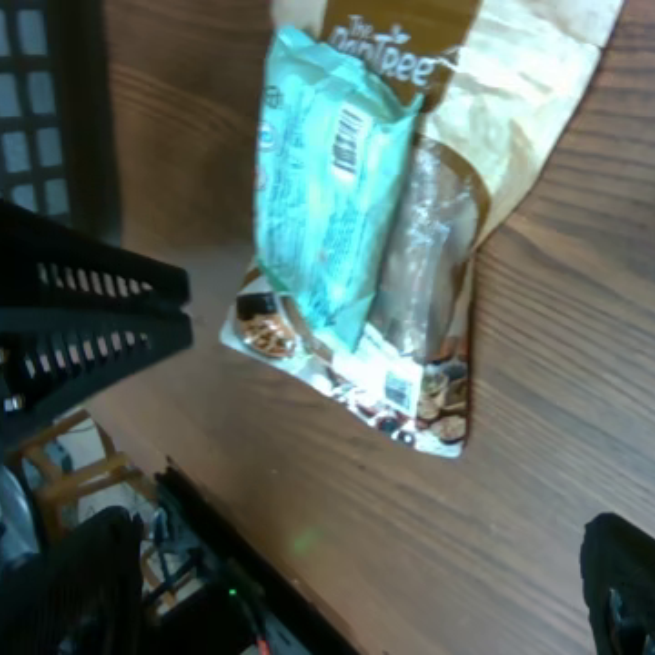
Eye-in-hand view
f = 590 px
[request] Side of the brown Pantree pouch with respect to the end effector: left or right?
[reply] right
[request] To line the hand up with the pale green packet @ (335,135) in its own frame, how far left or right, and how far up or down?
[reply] 1.7cm left and 4.3cm up
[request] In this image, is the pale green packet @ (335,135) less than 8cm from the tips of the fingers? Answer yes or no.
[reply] no
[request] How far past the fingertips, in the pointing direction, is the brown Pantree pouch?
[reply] 16.1cm
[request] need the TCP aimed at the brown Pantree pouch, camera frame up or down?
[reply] up
